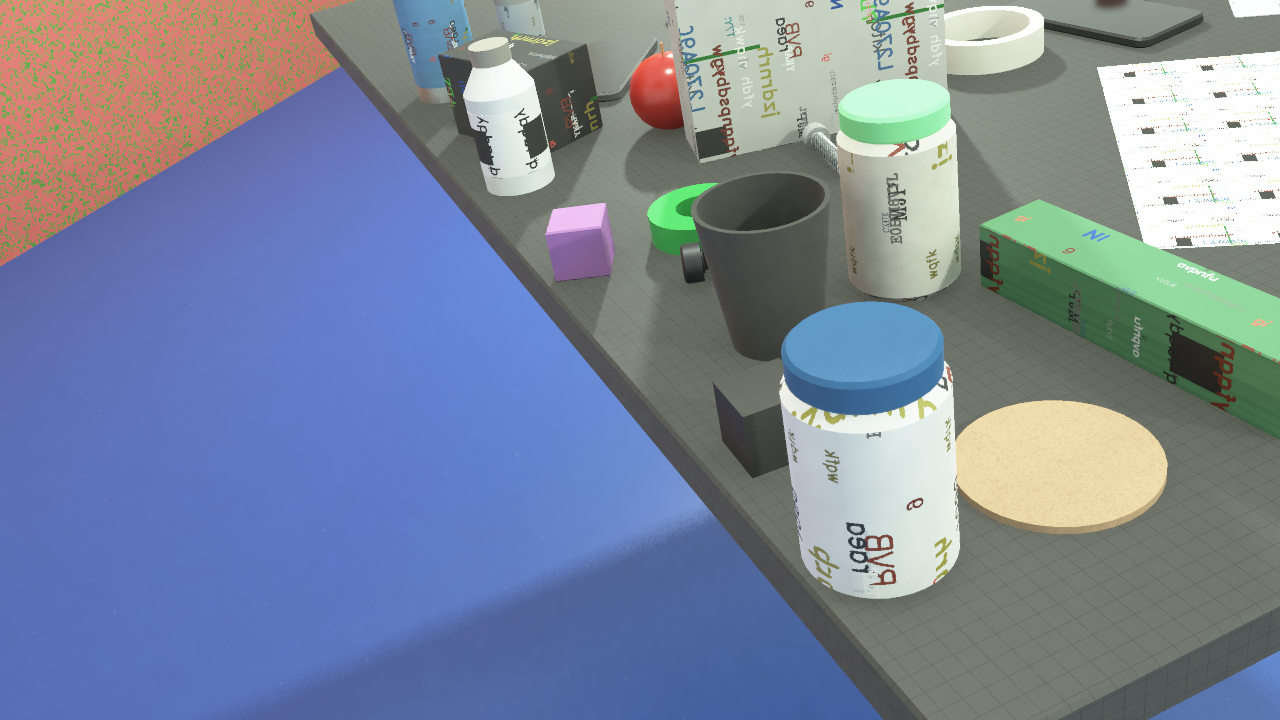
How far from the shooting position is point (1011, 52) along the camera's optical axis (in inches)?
38.02

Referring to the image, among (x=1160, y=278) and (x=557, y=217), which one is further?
(x=557, y=217)

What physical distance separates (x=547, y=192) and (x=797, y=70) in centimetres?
20.6

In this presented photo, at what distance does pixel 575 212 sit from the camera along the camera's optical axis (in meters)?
0.80

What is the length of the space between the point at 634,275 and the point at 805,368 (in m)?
0.34

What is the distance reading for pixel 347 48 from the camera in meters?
1.36

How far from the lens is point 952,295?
2.298ft

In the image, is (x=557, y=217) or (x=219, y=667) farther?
(x=219, y=667)

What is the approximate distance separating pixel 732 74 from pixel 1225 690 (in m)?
0.85

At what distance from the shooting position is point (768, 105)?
90.5cm

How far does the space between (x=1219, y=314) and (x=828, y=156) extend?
0.35m

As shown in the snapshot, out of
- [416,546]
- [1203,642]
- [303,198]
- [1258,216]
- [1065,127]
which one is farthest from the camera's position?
[303,198]

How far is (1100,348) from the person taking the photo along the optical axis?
631mm

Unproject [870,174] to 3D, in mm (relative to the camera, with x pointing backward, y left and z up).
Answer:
(-661, -125, 100)

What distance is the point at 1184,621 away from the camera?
47.0cm

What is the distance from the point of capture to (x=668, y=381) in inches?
26.59

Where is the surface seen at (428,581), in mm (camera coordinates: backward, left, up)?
(-1615, 279, -292)
